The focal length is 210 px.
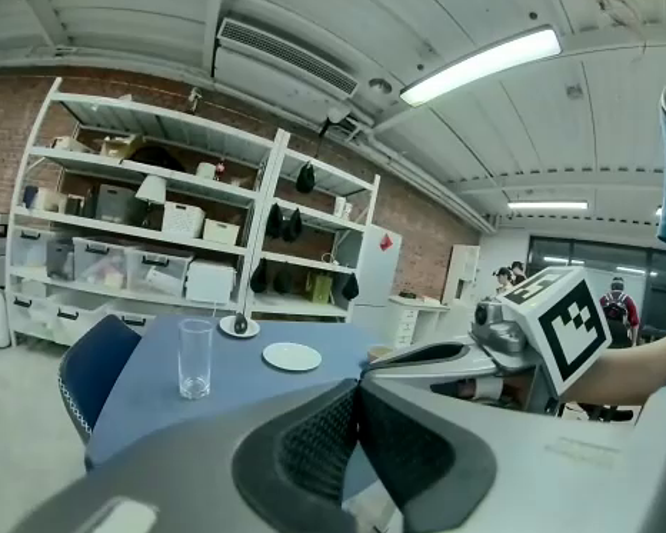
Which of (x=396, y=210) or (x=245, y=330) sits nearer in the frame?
(x=245, y=330)

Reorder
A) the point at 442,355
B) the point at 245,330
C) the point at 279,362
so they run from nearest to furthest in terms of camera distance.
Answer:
the point at 442,355
the point at 279,362
the point at 245,330

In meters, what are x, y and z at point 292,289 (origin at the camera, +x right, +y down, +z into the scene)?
(-0.443, 0.245, 2.331)

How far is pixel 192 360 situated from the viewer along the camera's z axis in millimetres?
299

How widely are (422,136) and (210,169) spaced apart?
93.61 inches

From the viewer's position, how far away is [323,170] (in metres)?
1.787

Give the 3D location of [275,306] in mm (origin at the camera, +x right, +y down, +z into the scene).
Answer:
(-467, 317, 1706)

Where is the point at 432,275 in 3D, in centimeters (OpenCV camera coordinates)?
(178.7, 14.5, 365.5)

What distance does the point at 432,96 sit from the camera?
1.312 m

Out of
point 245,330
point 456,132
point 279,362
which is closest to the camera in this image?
point 279,362

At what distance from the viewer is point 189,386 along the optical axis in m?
0.304

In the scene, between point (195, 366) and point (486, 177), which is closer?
point (195, 366)

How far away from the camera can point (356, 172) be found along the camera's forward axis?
264.4cm

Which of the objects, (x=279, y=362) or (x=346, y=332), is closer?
(x=279, y=362)

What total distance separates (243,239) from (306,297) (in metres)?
0.844

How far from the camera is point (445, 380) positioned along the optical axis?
0.131 metres

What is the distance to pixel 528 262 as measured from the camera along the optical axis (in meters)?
3.594

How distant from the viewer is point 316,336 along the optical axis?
0.749m

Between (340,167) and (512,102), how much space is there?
195.4 cm

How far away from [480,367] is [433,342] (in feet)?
0.223

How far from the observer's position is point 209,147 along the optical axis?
171.4cm

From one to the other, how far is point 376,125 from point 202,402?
268.3 centimetres

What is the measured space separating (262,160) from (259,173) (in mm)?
161
